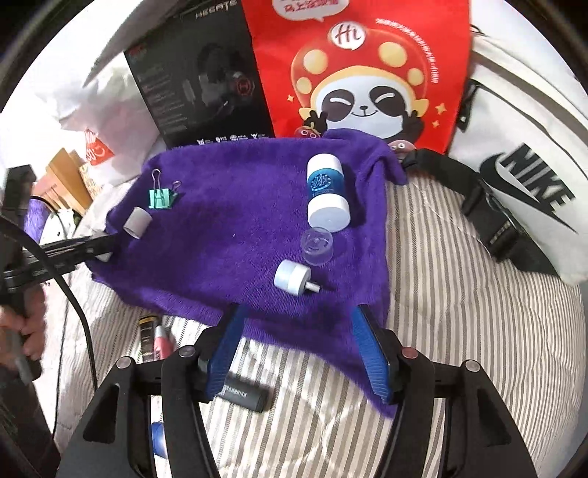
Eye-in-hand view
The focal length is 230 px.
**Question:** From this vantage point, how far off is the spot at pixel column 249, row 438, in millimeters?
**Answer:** 121mm

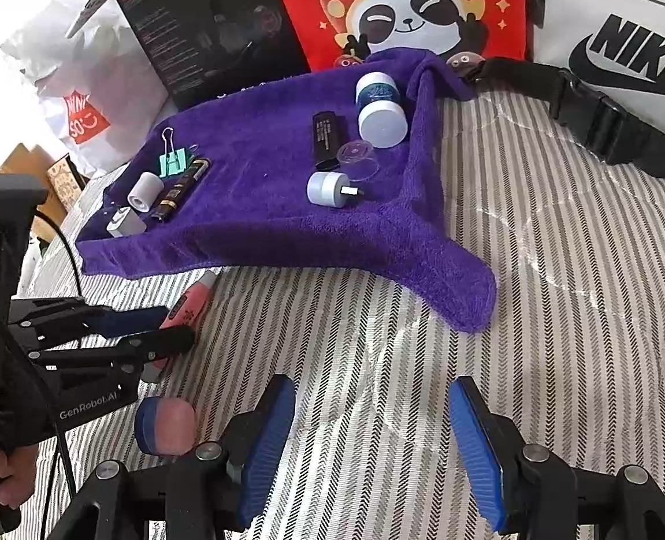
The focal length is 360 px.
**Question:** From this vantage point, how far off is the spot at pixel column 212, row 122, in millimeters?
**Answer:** 373mm

